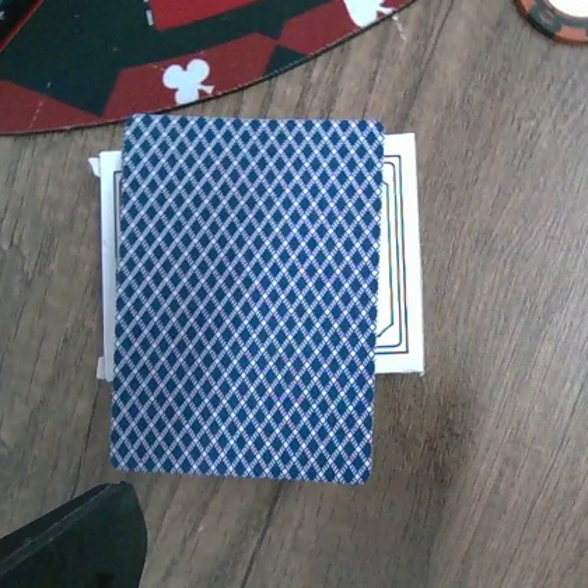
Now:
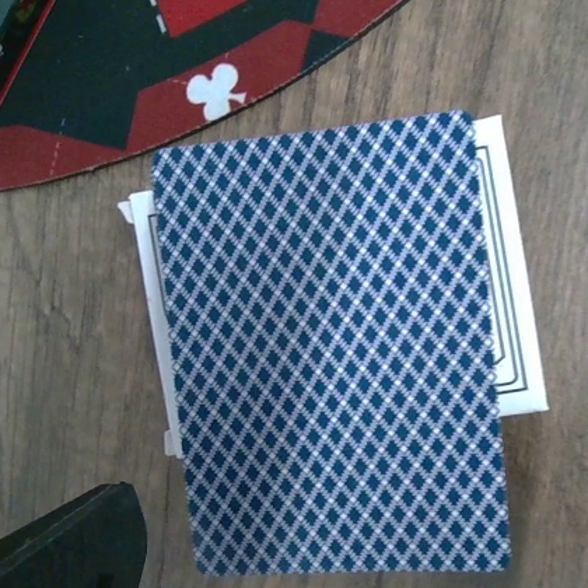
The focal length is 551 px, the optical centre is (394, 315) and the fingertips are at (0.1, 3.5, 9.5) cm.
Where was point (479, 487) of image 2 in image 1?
[353, 415]
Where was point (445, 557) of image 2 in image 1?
[319, 470]
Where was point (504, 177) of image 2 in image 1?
[411, 182]
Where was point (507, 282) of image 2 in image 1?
[403, 264]
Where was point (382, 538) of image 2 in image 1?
[271, 450]
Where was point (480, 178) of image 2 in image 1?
[391, 179]
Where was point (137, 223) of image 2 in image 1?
[103, 177]
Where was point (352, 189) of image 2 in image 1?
[284, 168]
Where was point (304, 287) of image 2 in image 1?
[235, 240]
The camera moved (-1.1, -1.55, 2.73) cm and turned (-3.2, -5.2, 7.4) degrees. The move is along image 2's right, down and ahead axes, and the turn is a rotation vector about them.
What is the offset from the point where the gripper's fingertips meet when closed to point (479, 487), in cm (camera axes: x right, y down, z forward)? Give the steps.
Match in image 1: (353, 415)
Lens distortion: small
Without the rotation = (353, 415) rotated by (3.2, 5.2, -7.4) degrees = (414, 385)
Parallax in y = 385 - 487 = -102 px
Pixels from centre = 385 - 315 = 70 px
Depth = (focal length · move down - pixels from centre · move ahead) / parallax = (551 · (-1.55) - 70 · 2.73) / (-102) = (-854.05 - 191.1) / (-102) = -1045.15 / (-102) = 10.2 cm
Right of the camera = (x - centre x) · depth / focal length = (479 - 394) · 10.2 / 551 = 1.6 cm
Down from the camera = (y - centre y) · depth / focal length = (487 - 315) · 10.2 / 551 = 3.2 cm
From the fingertips = (right, down, depth) - fingertips = (1.6, 3.2, 10.2) - (0.1, 3.5, 9.5) = (1.5, -0.3, 0.7) cm
Between the fingers? maybe
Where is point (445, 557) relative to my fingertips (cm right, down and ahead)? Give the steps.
Match in image 1: (319, 470)
Lens distortion: small
Without the rotation = (319, 470) rotated by (3.2, 5.2, -7.4) degrees = (388, 441)
Parallax in y = 441 - 557 = -116 px
Pixels from centre = 441 - 315 = 126 px
Depth = (focal length · move down - pixels from centre · move ahead) / parallax = (551 · (-1.55) - 126 · 2.73) / (-116) = (-854.05 - 343.98) / (-116) = -1198.03 / (-116) = 10.3 cm
Right of the camera = (x - centre x) · depth / focal length = (445 - 394) · 10.3 / 551 = 1.0 cm
Down from the camera = (y - centre y) · depth / focal length = (557 - 315) · 10.3 / 551 = 4.5 cm
From the fingertips = (right, down, depth) - fingertips = (1.0, 4.5, 10.3) - (0.1, 3.5, 9.5) = (0.9, 1.0, 0.8) cm
Between the fingers? maybe
